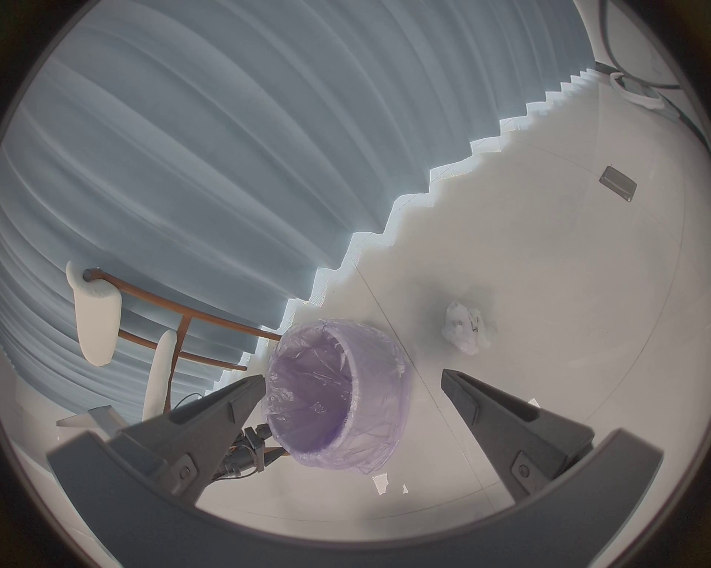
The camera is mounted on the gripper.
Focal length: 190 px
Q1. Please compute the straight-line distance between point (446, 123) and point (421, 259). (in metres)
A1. 0.435

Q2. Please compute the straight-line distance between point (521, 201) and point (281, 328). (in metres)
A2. 0.930

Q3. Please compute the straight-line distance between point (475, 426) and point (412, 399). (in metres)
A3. 0.382

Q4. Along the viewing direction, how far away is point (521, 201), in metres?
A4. 0.383

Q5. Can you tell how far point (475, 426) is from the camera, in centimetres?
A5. 6.4

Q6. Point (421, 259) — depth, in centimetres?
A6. 51.4

